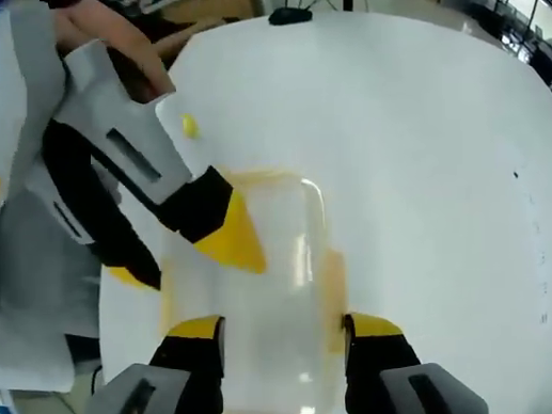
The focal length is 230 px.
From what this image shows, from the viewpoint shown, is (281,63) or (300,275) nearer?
(300,275)

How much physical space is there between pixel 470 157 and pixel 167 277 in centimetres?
39.6

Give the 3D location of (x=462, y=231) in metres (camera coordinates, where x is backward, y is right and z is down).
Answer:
(-0.179, 0.198, 0.025)

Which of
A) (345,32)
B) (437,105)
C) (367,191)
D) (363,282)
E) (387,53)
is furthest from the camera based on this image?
(345,32)

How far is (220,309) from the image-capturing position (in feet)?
0.648

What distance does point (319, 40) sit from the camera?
1.110 ft

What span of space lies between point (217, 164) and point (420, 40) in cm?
50.3

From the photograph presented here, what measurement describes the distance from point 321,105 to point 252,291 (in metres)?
0.236

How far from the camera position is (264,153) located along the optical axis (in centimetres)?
25.2

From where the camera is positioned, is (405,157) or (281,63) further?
(281,63)

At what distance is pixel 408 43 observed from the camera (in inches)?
12.32

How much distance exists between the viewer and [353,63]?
0.973ft

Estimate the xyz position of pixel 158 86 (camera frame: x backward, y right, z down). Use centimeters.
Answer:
(-7.0, -4.6, -4.7)

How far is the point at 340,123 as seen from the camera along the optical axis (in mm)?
252

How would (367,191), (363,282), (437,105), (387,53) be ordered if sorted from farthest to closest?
(387,53) → (437,105) → (367,191) → (363,282)

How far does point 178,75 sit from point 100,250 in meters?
0.405

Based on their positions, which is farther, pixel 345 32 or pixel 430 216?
pixel 345 32

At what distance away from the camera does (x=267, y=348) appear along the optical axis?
17.7cm

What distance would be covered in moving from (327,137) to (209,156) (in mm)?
143

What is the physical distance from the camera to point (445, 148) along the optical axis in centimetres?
21.6

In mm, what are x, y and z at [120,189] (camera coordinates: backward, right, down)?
(-281, -234, -27)

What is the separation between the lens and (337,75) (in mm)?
288

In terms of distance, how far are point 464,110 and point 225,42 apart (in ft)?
1.583
